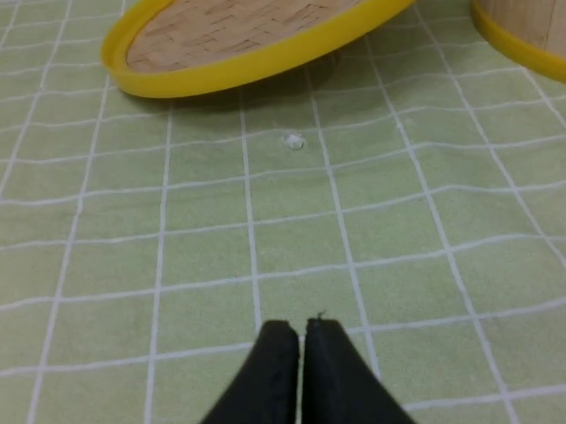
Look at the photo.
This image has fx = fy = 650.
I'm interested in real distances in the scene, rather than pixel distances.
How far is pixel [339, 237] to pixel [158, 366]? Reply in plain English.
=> It comes to 11.1 cm.
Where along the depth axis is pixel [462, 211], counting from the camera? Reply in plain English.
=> The camera is 33.7 cm from pixel [462, 211].
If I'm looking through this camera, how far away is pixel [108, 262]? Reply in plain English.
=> 33.4 cm from the camera.
